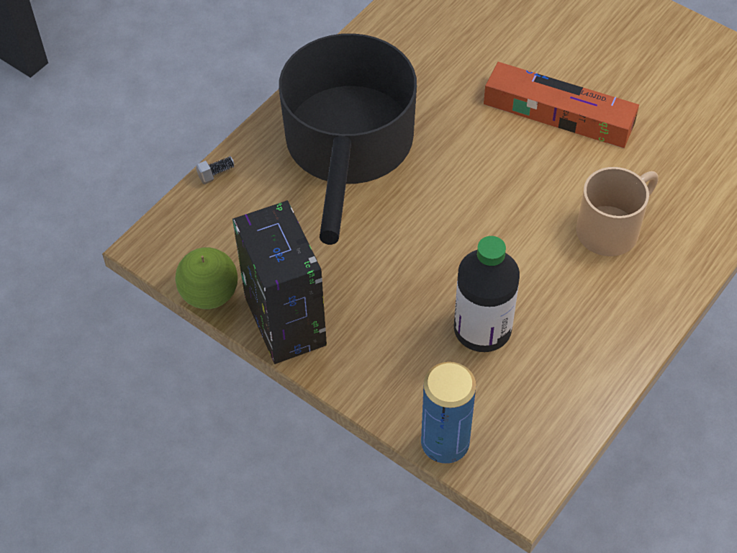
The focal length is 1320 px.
As the crow flies, the box at [281, 281] to the bolt at [213, 168] is 0.32 m.
The longest side of the mug at [615, 201] is approximately 0.11 m.
Side to side, the width of the mug at [615, 201] is about 0.07 m.
For the bolt at [213, 168] versus the box at [281, 281], closer to the camera is the box.
